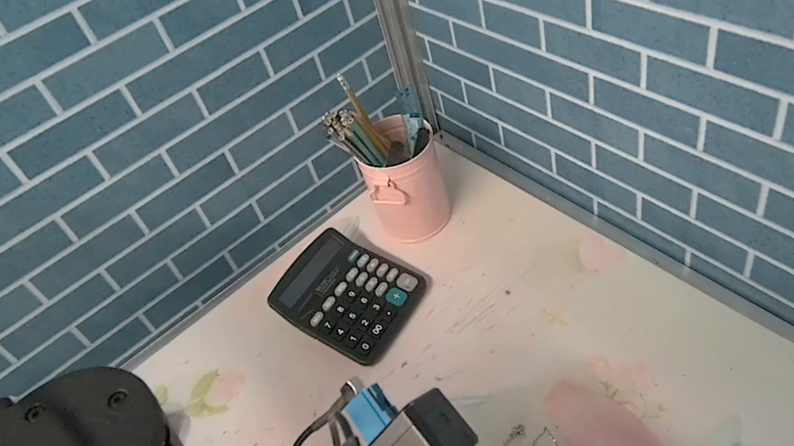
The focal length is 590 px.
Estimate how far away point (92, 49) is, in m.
0.590
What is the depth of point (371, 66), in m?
0.823
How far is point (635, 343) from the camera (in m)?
0.584
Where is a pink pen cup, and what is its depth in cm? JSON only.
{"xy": [406, 188], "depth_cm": 67.4}
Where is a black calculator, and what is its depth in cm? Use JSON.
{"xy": [347, 295], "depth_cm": 67.0}
